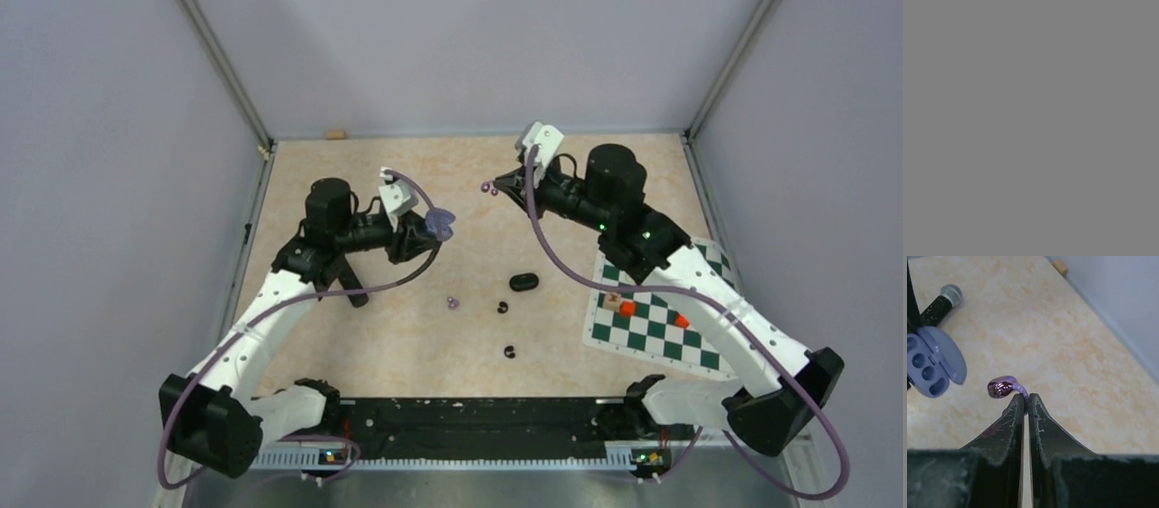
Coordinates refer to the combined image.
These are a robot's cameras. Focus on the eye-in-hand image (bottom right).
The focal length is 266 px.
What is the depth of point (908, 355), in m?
0.223
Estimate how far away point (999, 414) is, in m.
0.510
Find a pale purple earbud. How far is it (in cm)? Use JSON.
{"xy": [1003, 387], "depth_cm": 14.6}
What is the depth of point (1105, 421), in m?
0.549
